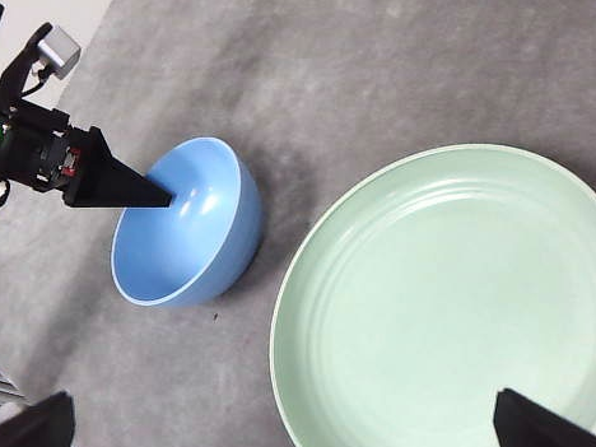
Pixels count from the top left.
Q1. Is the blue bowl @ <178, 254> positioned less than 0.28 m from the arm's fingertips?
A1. No.

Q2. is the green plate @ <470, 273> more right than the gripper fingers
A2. Yes.

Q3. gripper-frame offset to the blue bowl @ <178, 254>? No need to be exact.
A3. Left by 0.09 m, down by 0.09 m and forward by 0.35 m.

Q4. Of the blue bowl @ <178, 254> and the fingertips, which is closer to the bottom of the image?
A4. The fingertips.

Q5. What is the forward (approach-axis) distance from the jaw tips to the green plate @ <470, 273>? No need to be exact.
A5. 0.19 m.

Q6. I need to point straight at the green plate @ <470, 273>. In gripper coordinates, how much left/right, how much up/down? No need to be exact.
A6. Right by 0.10 m and down by 0.04 m.

